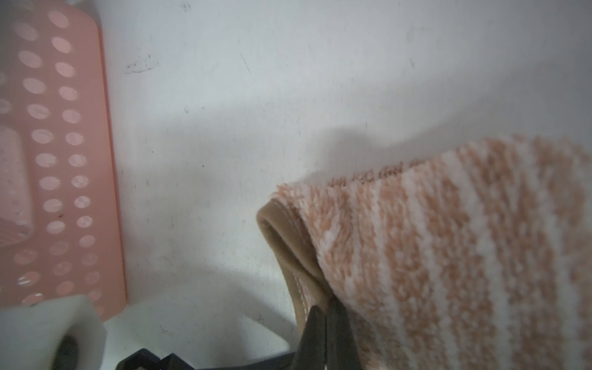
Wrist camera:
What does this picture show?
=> A gripper is at a striped, fluffy cloth on a white surface, with part of a perforated plastic basket at the left.
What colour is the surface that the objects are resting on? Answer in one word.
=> White
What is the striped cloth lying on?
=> On a white surface
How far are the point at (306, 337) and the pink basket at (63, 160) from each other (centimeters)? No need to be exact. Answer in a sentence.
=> The estimated distance from the pink basket at (63, 160) to the point at (306, 337) is 19 centimetres.
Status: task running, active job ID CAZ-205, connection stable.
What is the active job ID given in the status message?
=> The active job ID is CAZ-205.
